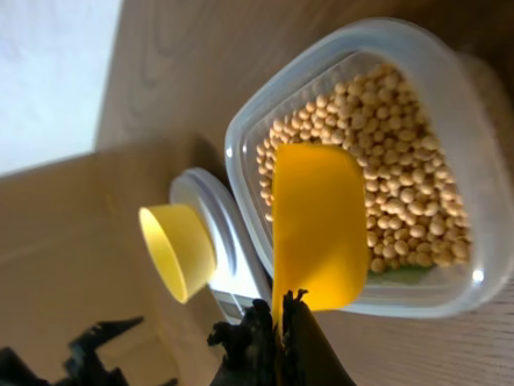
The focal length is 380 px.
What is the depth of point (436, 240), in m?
0.160
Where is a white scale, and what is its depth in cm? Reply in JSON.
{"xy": [240, 285], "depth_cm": 44.0}
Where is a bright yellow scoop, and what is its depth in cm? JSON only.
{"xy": [320, 247], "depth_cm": 11.8}
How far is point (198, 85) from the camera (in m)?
0.410
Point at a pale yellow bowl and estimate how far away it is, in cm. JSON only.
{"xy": [175, 233], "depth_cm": 40.1}
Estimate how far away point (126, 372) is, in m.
1.129
